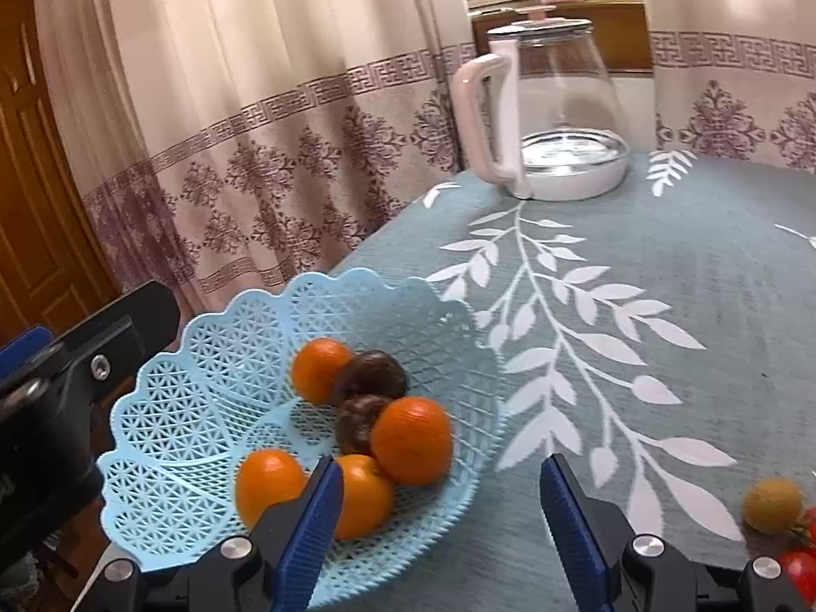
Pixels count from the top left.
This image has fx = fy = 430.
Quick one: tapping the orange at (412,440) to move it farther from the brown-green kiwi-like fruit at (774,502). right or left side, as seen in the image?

Right

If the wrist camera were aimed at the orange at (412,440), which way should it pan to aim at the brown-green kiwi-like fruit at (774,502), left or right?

Right

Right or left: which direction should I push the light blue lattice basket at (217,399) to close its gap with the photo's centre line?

Right

